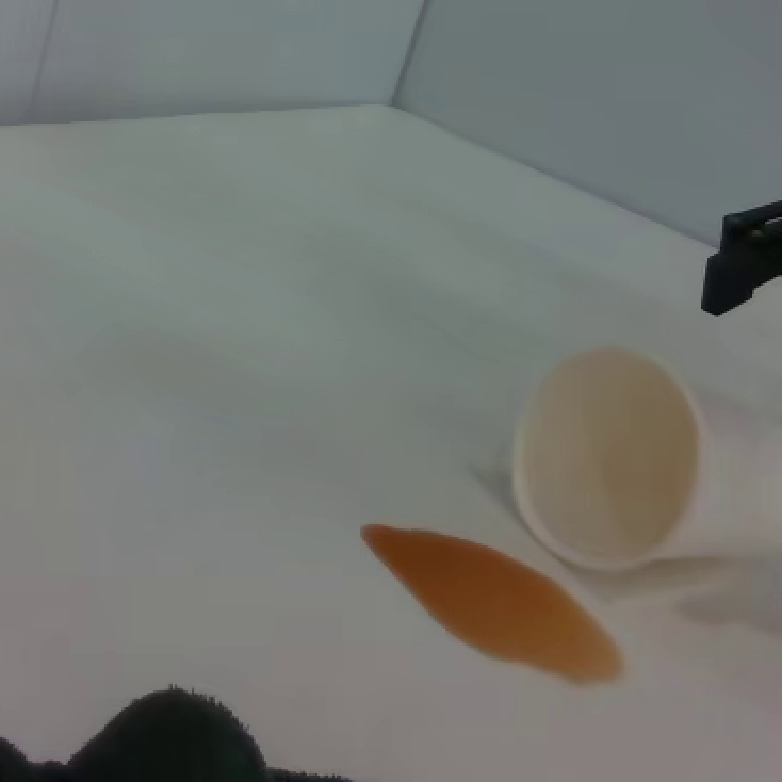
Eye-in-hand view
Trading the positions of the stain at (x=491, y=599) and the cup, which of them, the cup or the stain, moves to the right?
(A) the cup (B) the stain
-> (B)
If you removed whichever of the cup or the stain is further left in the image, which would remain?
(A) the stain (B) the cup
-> (B)
